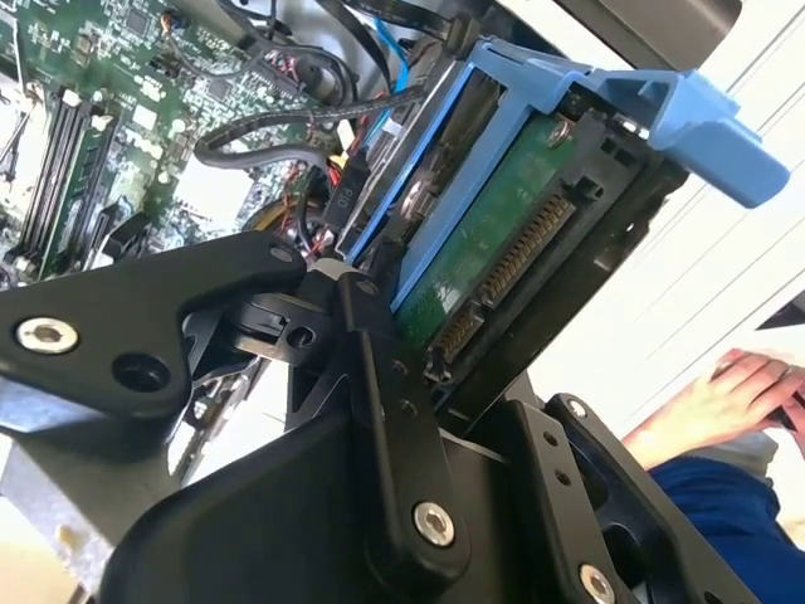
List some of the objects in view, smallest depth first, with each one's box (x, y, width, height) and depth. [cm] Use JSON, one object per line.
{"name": "black cable", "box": [195, 87, 229, 87], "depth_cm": 18.6}
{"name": "black cable", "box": [294, 175, 20, 79], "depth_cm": 29.8}
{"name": "black cable", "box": [164, 29, 99, 52], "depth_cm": 30.8}
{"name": "black cable", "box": [216, 0, 141, 104], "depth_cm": 32.3}
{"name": "green motherboard", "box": [0, 0, 328, 281], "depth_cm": 32.6}

